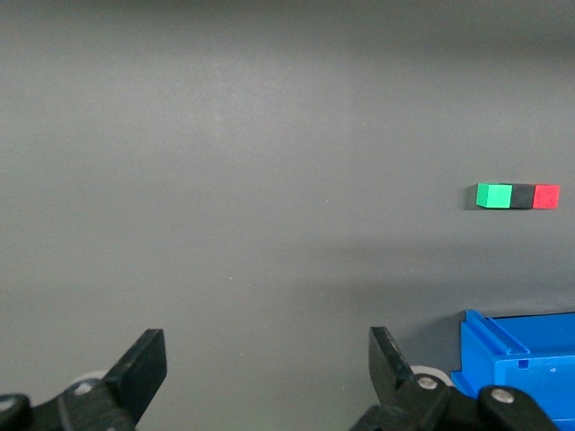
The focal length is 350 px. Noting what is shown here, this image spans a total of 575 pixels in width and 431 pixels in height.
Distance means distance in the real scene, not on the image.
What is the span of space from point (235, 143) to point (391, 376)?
0.49 metres

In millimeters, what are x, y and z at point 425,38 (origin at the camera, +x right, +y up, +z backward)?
(204, 274, -522)

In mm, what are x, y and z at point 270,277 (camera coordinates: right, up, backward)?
(-33, -100, -598)

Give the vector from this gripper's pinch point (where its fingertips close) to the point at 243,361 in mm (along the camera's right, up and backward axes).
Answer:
(-74, -195, -465)

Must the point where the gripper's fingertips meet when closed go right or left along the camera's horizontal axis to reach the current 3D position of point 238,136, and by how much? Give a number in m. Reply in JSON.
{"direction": "left", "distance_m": 0.073}

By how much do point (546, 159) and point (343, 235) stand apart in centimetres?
34.3

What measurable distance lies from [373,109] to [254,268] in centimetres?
32.5

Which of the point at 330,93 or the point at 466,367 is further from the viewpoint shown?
the point at 466,367

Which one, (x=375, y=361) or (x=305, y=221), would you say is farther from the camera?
(x=305, y=221)

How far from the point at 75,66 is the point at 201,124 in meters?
0.22

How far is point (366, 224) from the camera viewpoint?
57.6 cm

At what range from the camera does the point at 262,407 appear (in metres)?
0.64

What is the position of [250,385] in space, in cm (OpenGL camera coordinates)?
(-7.4, -30.6, -63.7)

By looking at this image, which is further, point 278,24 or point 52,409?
point 278,24

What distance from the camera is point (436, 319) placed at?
0.60 metres

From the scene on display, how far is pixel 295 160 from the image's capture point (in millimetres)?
562

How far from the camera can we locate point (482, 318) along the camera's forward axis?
22.37 inches

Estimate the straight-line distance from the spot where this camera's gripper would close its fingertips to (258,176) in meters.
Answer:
0.43

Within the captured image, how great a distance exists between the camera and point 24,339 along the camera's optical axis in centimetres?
63.8

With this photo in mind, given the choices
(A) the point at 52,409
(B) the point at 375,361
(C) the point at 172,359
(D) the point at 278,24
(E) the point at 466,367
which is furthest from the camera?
(C) the point at 172,359

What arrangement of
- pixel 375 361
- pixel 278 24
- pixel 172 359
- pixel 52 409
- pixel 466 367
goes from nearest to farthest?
pixel 52 409 → pixel 375 361 → pixel 278 24 → pixel 466 367 → pixel 172 359

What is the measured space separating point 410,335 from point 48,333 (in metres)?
0.65

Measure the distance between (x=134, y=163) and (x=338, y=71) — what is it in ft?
1.18

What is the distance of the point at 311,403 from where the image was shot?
2.096ft

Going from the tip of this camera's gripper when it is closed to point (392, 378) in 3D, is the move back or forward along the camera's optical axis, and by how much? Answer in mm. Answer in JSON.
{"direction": "back", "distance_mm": 48}

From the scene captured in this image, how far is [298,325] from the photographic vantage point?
612 millimetres

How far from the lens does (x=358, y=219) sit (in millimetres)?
575
